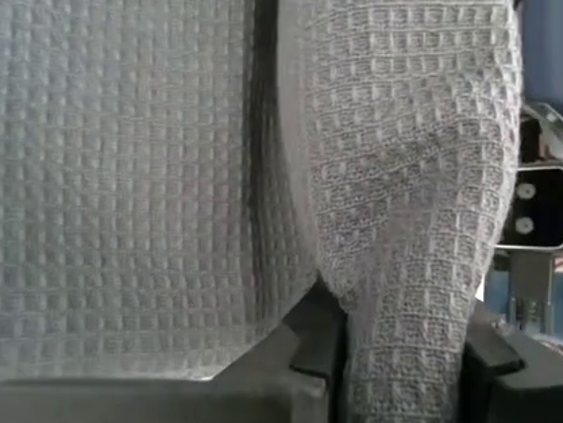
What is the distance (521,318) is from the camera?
0.200 meters

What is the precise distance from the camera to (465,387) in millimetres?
64

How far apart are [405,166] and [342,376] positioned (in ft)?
0.125

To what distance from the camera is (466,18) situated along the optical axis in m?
0.078

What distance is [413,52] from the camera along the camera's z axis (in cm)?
8.0

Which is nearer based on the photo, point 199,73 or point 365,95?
point 365,95

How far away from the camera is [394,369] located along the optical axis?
0.065 m

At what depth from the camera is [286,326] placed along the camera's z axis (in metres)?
0.072

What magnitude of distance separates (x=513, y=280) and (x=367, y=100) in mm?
163

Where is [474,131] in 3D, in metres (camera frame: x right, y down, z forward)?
(0.034, -0.014, 0.073)

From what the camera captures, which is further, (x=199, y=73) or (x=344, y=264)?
(x=199, y=73)

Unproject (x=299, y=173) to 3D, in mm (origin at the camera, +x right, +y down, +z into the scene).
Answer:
(4, -8, 91)

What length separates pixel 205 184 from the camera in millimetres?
137

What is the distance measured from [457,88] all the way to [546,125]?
1.340 metres

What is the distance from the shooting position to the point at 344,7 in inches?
3.45

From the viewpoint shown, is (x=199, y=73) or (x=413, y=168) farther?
(x=199, y=73)

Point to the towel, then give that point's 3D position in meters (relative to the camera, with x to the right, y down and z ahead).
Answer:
(408,304), at (0.020, 0.015, 0.068)

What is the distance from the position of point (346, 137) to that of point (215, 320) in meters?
0.076
